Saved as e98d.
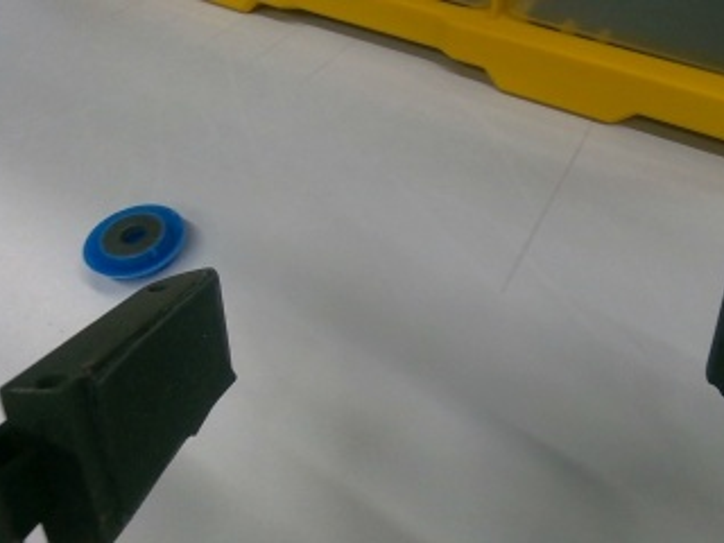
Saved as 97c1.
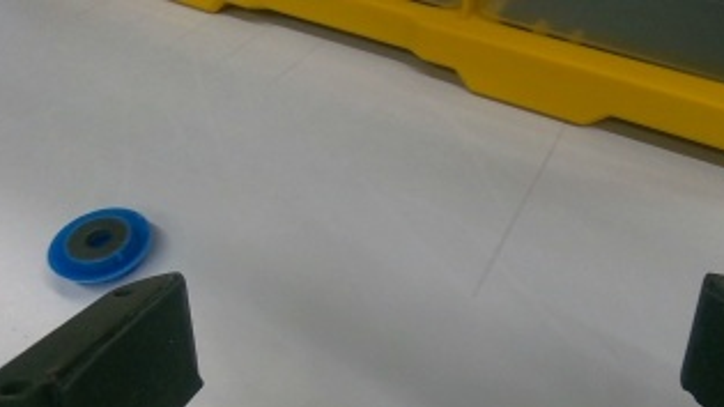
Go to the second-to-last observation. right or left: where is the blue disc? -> left
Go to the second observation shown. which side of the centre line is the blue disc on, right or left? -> left
